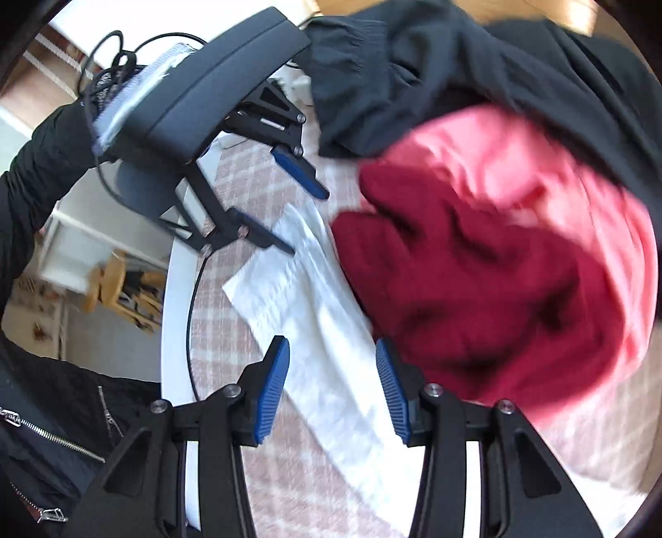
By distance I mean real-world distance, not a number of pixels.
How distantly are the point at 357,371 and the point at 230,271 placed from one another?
17.1 centimetres

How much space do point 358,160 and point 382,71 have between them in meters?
0.101

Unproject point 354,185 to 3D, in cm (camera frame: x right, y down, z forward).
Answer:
(2.1, -9.1, 23.9)

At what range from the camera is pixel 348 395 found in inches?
6.98

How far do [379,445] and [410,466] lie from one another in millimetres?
30

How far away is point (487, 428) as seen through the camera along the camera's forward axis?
6.1cm

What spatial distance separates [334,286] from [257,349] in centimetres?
9.2

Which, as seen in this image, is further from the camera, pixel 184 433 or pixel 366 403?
pixel 366 403

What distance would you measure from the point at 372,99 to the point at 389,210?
0.335 feet

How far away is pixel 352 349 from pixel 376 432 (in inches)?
2.65

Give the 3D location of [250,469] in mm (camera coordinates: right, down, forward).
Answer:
(-79, 184, 185)

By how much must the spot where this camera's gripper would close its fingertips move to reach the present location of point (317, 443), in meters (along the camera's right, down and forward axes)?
(-0.014, 0.098, 0.045)

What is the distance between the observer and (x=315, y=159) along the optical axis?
27.0cm

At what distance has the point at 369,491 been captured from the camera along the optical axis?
0.146 m

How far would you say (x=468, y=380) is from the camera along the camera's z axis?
147mm

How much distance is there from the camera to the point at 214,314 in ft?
0.833

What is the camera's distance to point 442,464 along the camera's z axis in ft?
0.149

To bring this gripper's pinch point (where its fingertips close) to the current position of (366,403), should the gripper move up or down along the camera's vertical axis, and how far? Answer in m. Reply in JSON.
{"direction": "down", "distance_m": 0.057}

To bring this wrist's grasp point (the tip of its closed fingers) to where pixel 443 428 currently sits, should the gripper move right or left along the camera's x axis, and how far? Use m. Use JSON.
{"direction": "right", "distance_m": 0.030}

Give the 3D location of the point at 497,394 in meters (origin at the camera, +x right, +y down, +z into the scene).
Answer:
(0.109, 0.078, 0.130)

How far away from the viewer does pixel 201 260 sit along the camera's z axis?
289 millimetres

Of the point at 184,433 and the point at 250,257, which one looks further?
the point at 250,257

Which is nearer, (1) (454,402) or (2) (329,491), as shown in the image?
(1) (454,402)

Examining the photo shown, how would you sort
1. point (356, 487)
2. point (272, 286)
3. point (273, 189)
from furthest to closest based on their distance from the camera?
point (273, 189)
point (272, 286)
point (356, 487)

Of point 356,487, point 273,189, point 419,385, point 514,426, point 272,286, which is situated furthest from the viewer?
point 273,189

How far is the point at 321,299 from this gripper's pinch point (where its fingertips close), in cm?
8.0

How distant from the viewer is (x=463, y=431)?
0.055 meters
